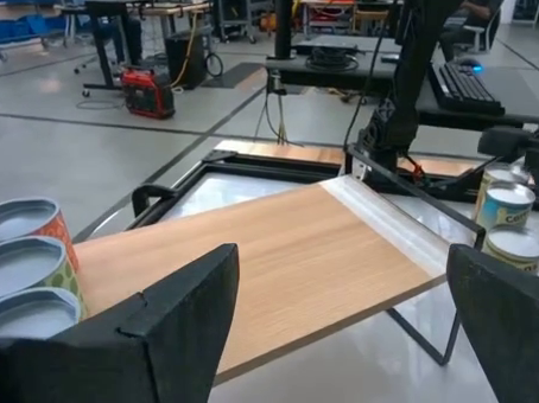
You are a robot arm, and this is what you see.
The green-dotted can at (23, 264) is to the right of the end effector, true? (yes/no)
No
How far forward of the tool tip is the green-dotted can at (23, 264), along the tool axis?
About 5.1 in
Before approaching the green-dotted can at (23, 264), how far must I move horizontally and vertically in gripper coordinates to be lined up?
Left by 8.1 in, then down by 3.1 in
